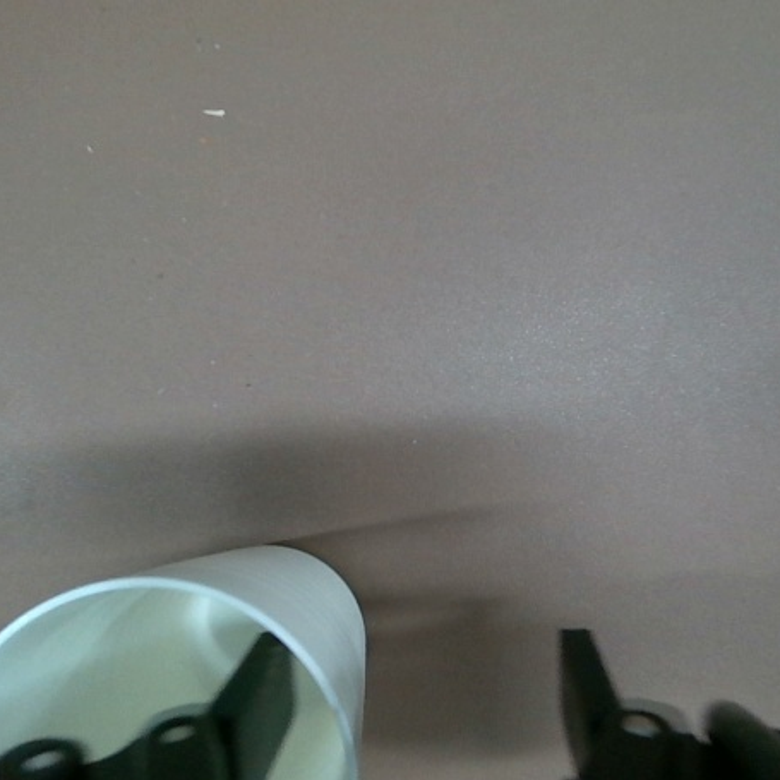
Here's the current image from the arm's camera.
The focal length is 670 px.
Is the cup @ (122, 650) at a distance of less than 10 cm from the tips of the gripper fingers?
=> Yep.
